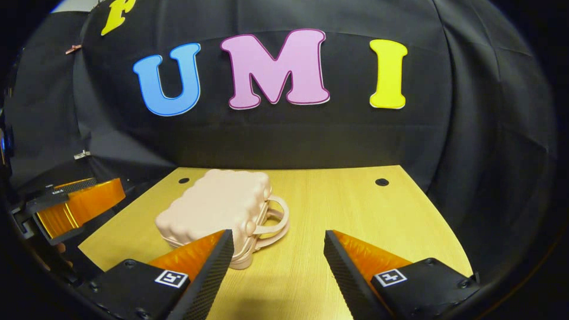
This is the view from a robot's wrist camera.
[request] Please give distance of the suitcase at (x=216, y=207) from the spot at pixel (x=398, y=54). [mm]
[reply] roughly 801 millimeters
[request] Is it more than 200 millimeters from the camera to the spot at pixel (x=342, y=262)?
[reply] no
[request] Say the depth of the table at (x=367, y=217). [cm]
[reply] roughly 49.9 centimeters
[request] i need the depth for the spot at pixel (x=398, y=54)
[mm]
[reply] roughly 506 millimeters
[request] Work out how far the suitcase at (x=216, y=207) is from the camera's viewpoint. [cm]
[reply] roughly 37.8 centimeters
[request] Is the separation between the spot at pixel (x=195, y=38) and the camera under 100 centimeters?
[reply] yes
